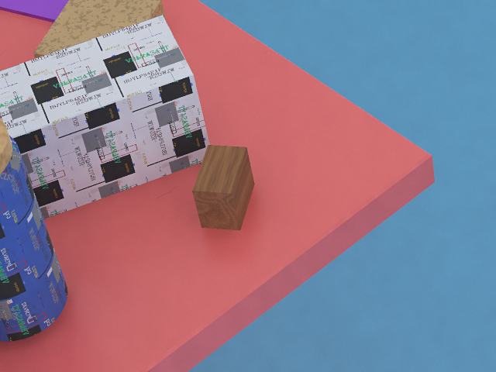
[request] Say the depth of the box @ (104, 115). (in mm)
[reply] 1077
[request] What's the camera depth reading for the block @ (223, 187), in mm?
[reply] 1066
[request] Does pixel (356, 249) sit beyond the 1100 mm mark from the camera?
[reply] yes
